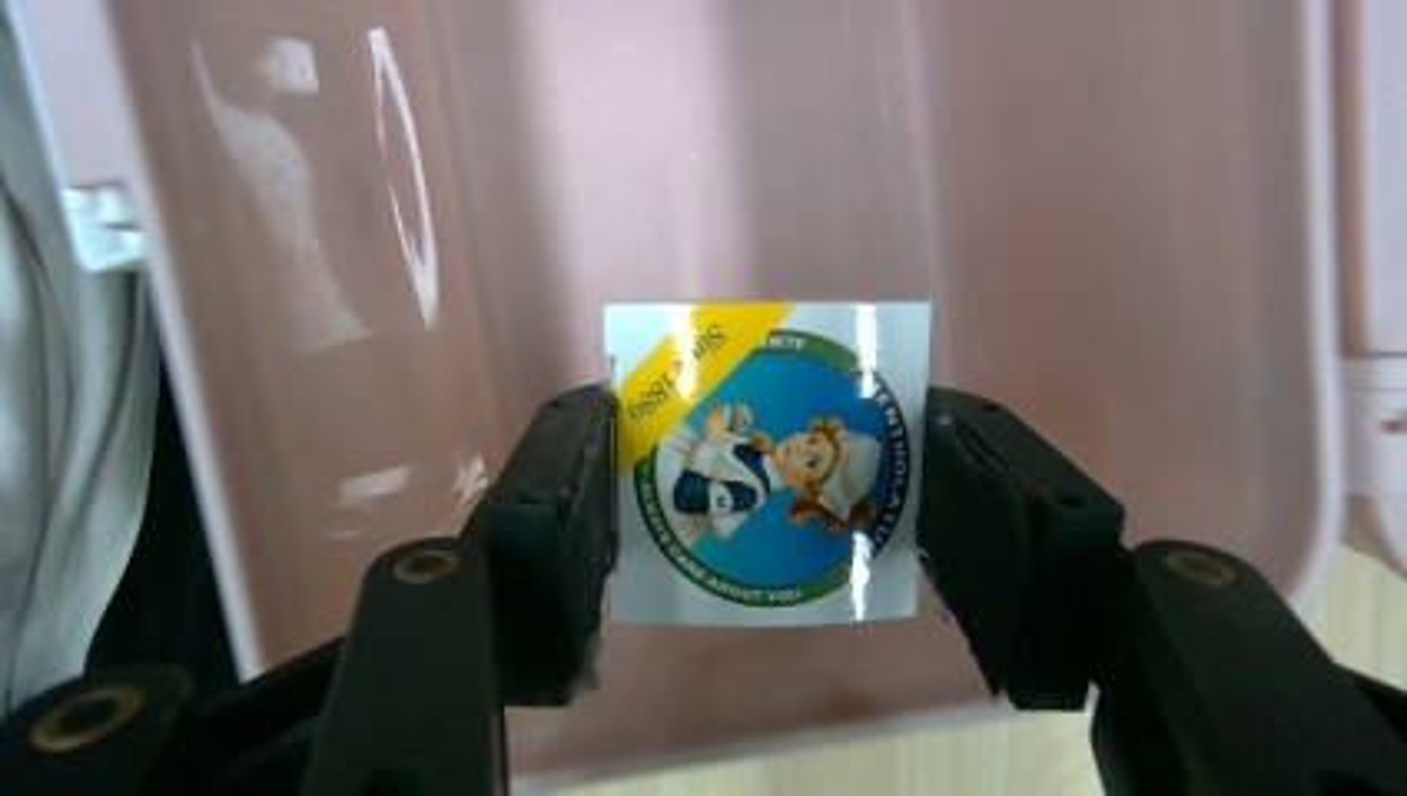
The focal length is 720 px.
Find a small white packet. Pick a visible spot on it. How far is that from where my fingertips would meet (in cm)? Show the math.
Where the fingertips would meet: at (758, 453), depth ~ 11.2 cm
Small white packet: at (768, 389), depth ~ 9.9 cm
Forward = object depth - fingertip depth = 9.9 - 11.2 = -1.3 cm
Right of the fingertips ~ 0.0 cm
Down from the fingertips ~ -1.0 cm
Straight-line distance = sqrt(forward**2 + right**2 + down**2) = sqrt((-1.3)**2 + 0.0**2 + (-1.0)**2) = 1.6 cm
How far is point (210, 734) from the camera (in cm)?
6.2
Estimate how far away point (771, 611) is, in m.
0.105
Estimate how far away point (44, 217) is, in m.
0.222
